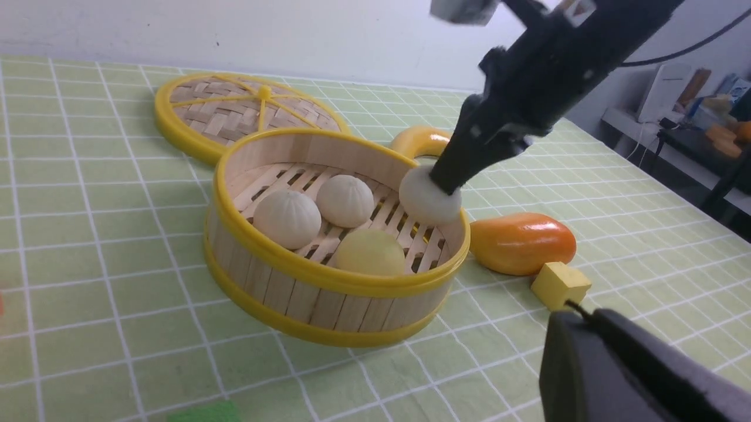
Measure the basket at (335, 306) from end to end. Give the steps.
Actual size: about 19.9 cm
Edge pixels: (209, 209), (458, 268)
Apparent size = sqrt((458 - 209)^2 + (268 - 209)^2) = 256 px
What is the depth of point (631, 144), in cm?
142.0
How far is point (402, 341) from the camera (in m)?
0.42
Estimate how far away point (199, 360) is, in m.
0.35
